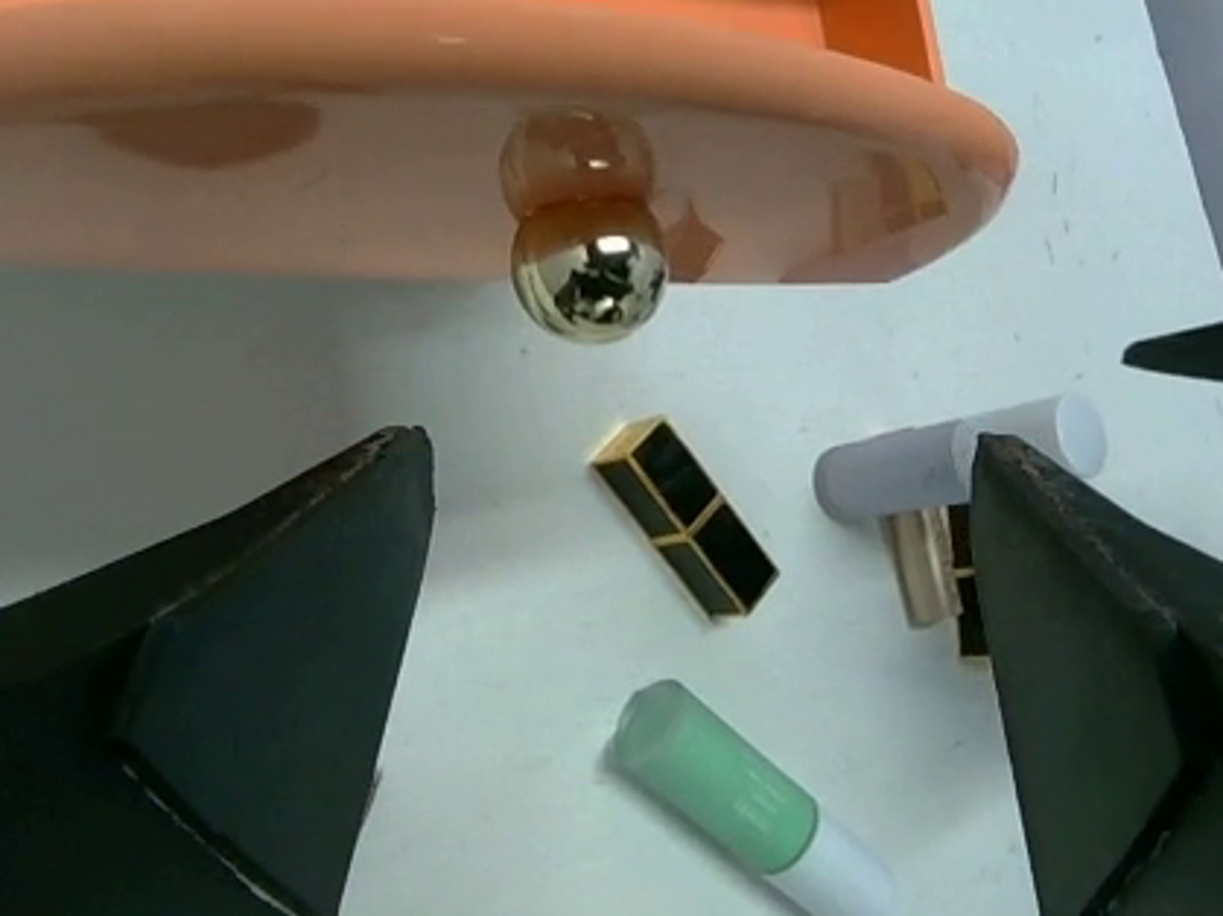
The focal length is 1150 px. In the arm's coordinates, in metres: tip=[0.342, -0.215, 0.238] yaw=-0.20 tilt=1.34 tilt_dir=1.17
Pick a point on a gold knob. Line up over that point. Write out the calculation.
Gold knob: at (588, 269)
Where the gripper would land: (187, 623)
Gap right in the picture ≈ -0.012 m, ignoring height (the point only appears right of the landing spot because of the viewpoint)
Gap up in the picture ≈ 0.027 m
Picture right, in the arm's axes = (cos(yaw), sin(yaw)) = (cos(-0.20), sin(-0.20)) = (0.980, -0.199)
Picture up, in the arm's axes = (-sin(yaw), cos(yaw)) = (0.199, 0.980)
Move = gap right × picture right + gap up × picture up = -0.012 × (0.980, -0.199) + 0.027 × (0.199, 0.980) = (-0.006, 0.029) m
Goal = tip + move = (0.342, -0.215) + (-0.006, 0.029) = (0.336, -0.186) m
Distance to move = √((-0.006)² + 0.029²) = 0.030 m
Lined up to begin with (within 0.02 m)? 0.030 ≥ 0.02, so no
